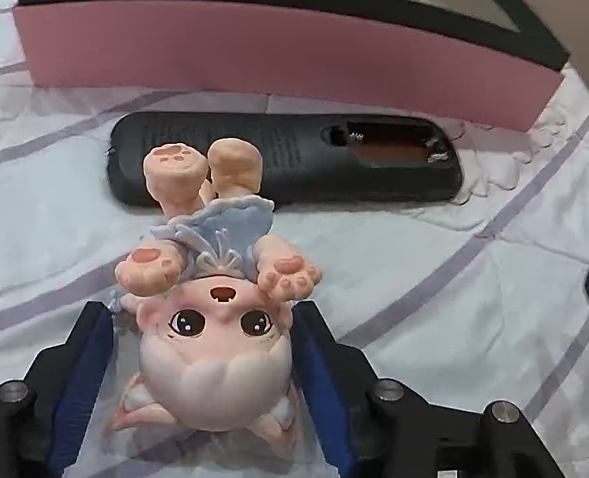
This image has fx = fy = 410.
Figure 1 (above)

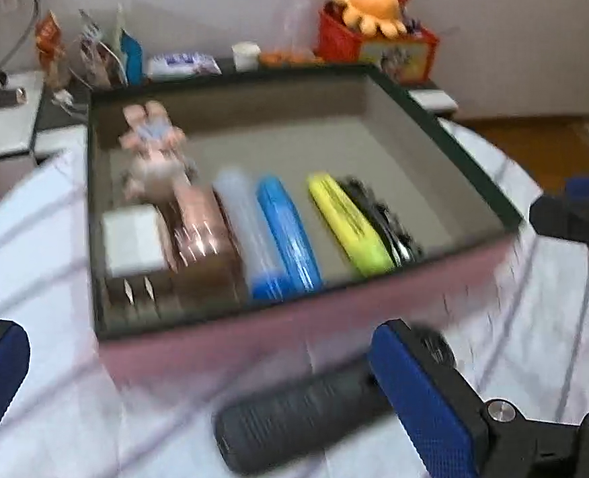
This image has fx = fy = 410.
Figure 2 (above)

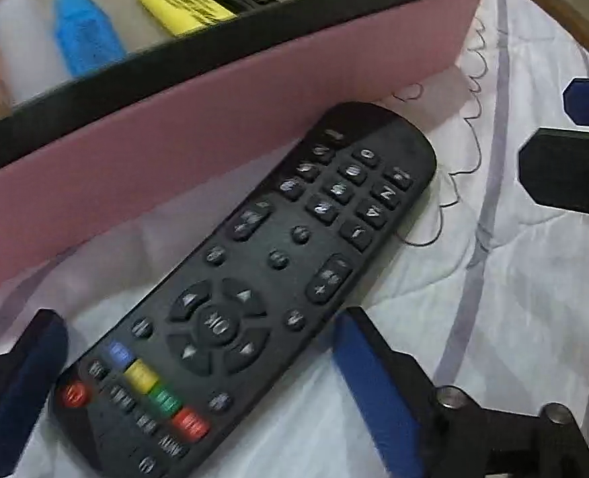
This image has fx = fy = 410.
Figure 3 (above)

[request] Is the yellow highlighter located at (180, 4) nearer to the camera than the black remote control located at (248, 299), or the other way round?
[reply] black remote control
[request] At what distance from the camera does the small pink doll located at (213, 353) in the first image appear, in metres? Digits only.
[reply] 0.090
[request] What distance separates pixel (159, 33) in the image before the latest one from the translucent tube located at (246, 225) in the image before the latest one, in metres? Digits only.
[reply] 0.991
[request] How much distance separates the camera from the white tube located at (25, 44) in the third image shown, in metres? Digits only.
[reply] 0.129
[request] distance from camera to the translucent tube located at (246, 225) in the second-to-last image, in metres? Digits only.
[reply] 0.269
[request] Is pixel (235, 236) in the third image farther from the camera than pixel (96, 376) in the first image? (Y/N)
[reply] Y.
